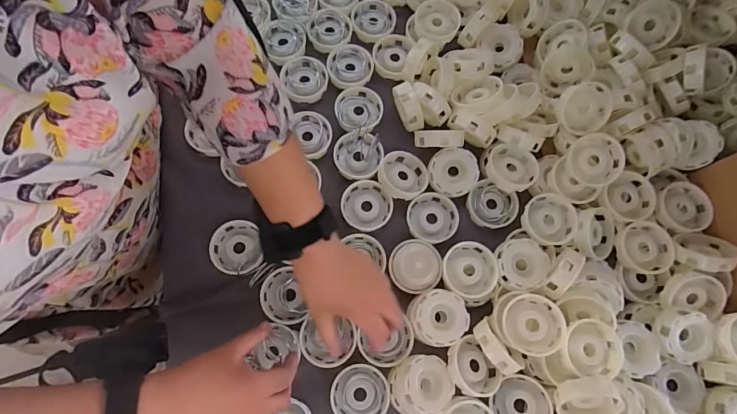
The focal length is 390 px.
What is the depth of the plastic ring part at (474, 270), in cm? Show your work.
Opposite edges: (470, 241), (470, 307)
Physical span ≈ 8.0 cm
Apparent span = 307 − 241 = 66 px
Depth = focal length × physical span ÷ apparent span = 390 × 8.0 ÷ 66 = 47.3 cm
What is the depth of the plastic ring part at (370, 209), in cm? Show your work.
Opposite edges: (340, 206), (393, 206)
Physical span ≈ 7.1 cm
Apparent span = 393 − 340 = 53 px
Depth = focal length × physical span ÷ apparent span = 390 × 7.1 ÷ 53 = 52.2 cm
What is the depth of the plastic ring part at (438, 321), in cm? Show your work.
Opposite edges: (406, 314), (470, 314)
Physical span ≈ 7.4 cm
Apparent span = 470 − 406 = 64 px
Depth = focal length × physical span ÷ apparent span = 390 × 7.4 ÷ 64 = 45.1 cm
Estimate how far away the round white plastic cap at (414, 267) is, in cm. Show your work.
Opposite edges: (414, 239), (414, 294)
Physical span ≈ 6.7 cm
Apparent span = 294 − 239 = 55 px
Depth = focal length × physical span ÷ apparent span = 390 × 6.7 ÷ 55 = 47.5 cm
